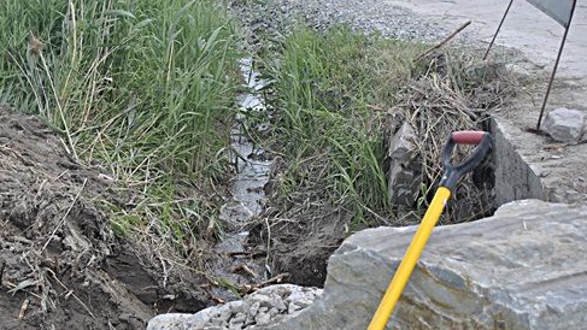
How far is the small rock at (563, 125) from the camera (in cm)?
517.6
